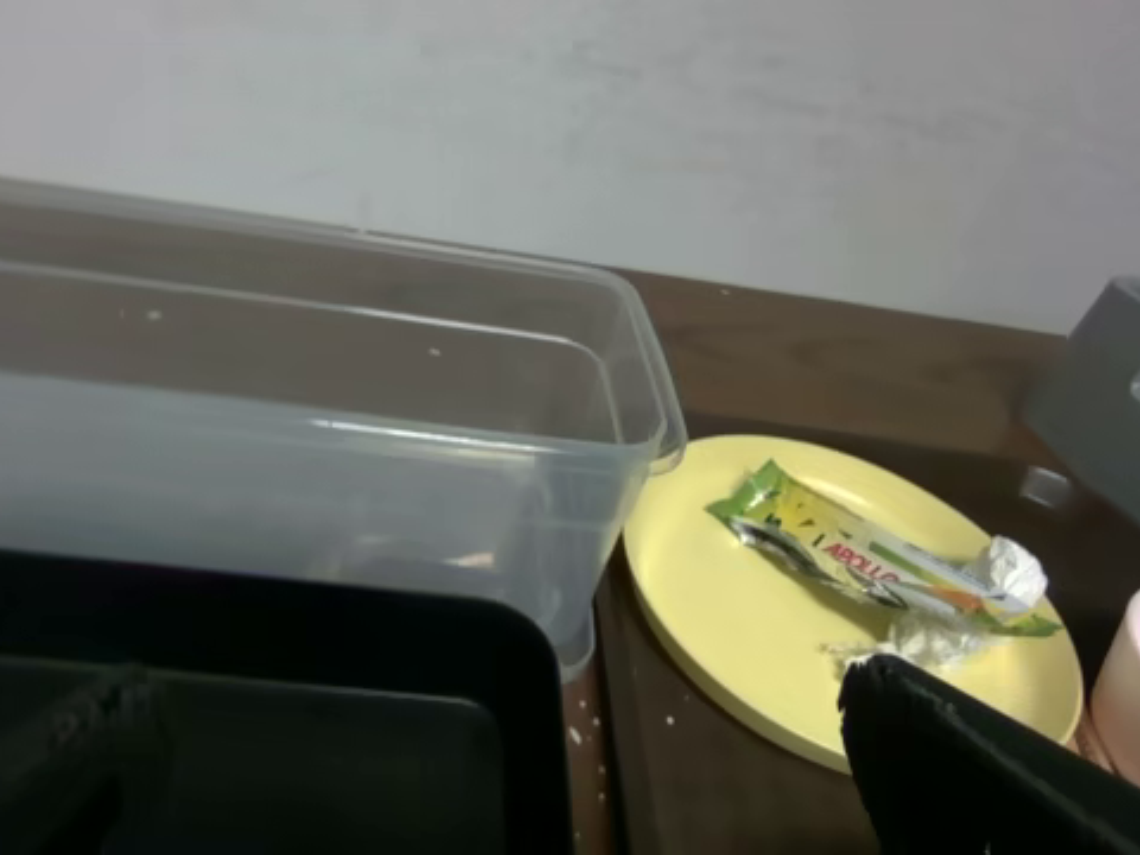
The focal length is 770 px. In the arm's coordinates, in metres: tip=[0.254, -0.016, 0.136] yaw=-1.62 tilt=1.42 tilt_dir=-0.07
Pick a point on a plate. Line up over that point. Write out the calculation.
Plate: at (808, 642)
Where the gripper would land: below the image
Error right in the image ≈ 0.152 m
Error up in the image ≈ 0.149 m
Image right, in the arm's axes = (cos(yaw), sin(yaw)) = (cos(-1.62), sin(-1.62)) = (-0.049, -0.999)
Image up, in the arm's axes = (-sin(yaw), cos(yaw)) = (0.999, -0.049)
Move = error right × image right + error up × image up = 0.152 × (-0.049, -0.999) + 0.149 × (0.999, -0.049) = (0.141, -0.159) m
New position = tip + move = (0.254, -0.016) + (0.141, -0.159) = (0.395, -0.175) m
Distance to move = √(0.141² + (-0.159)²) = 0.213 m
Lined up before the move (within 0.02 m)? 0.213 ≥ 0.02, so no
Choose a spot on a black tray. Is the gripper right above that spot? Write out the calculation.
Black tray: at (93, 711)
Where the gripper would land: below the image
Error right in the image ≈ -0.044 m
Error up in the image ≈ -0.011 m, ignoring height (the point only appears above the landing spot because of the viewpoint)
Image right, in the arm's axes = (cos(yaw), sin(yaw)) = (cos(-1.62), sin(-1.62)) = (-0.049, -0.999)
Image up, in the arm's axes = (-sin(yaw), cos(yaw)) = (0.999, -0.049)
Move = error right × image right + error up × image up = -0.044 × (-0.049, -0.999) + (-0.011) × (0.999, -0.049) = (-0.009, 0.044) m
New position = tip + move = (0.254, -0.016) + (-0.009, 0.044) = (0.245, 0.028) m
Distance to move = √((-0.009)² + 0.044²) = 0.045 m
Lined up (within 0.02 m)? 0.045 ≥ 0.02, so no
